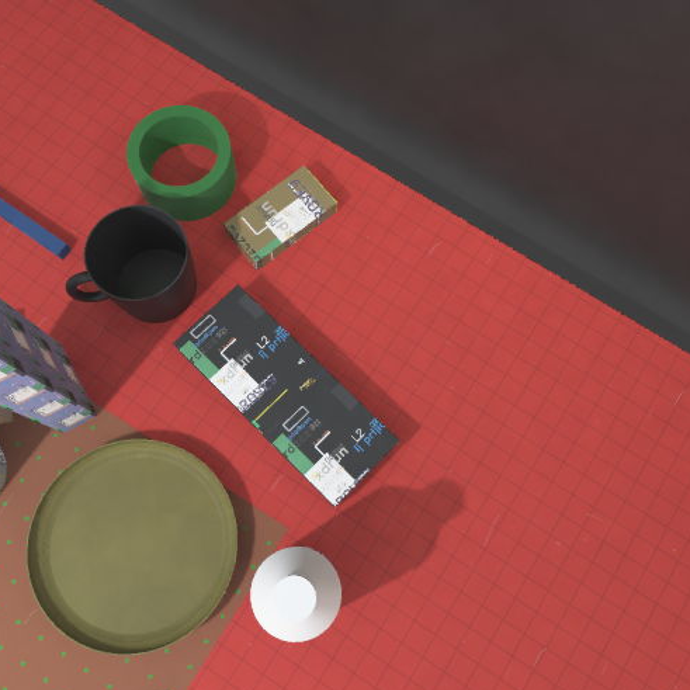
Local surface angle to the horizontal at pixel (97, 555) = 0°
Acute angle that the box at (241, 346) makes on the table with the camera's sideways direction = 44°
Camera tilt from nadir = 17°
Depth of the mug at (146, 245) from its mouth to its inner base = 8 centimetres
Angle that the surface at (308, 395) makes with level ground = 0°
